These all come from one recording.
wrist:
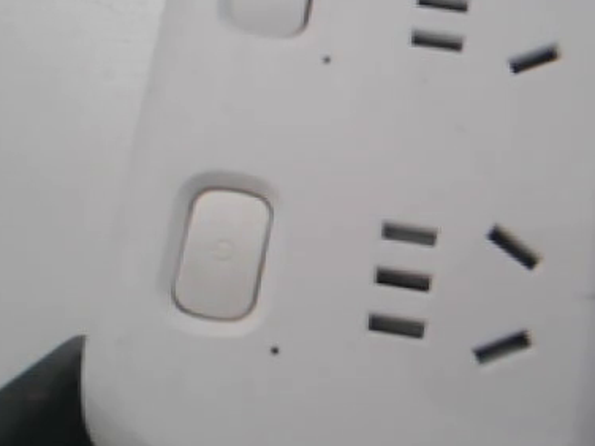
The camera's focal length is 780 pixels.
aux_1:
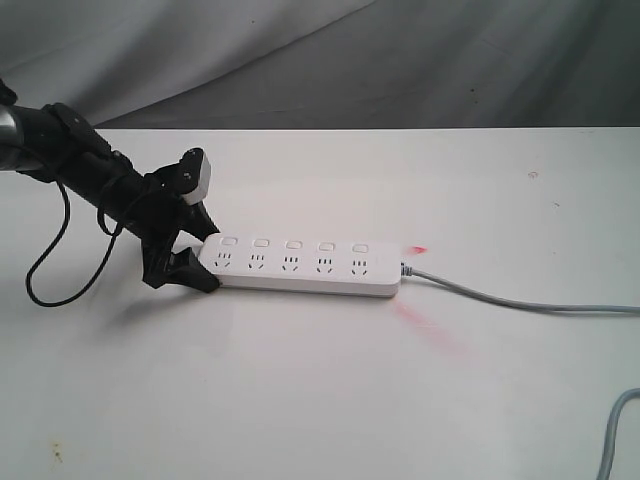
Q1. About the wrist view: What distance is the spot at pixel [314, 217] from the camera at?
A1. 10 centimetres

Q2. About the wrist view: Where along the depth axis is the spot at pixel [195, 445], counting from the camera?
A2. 9 centimetres

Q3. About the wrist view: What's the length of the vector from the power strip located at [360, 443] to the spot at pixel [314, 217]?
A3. 3 centimetres

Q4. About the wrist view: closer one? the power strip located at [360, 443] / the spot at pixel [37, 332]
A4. The power strip located at [360, 443]

